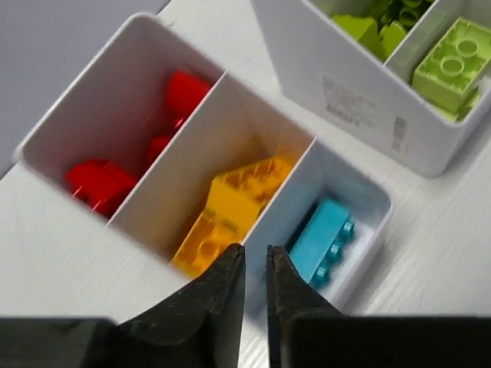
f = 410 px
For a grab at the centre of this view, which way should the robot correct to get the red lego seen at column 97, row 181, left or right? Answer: left
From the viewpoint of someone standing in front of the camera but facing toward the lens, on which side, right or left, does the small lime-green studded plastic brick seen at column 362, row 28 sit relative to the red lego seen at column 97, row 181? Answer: left
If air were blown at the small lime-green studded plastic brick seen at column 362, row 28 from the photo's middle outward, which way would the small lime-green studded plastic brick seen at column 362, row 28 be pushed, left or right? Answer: right
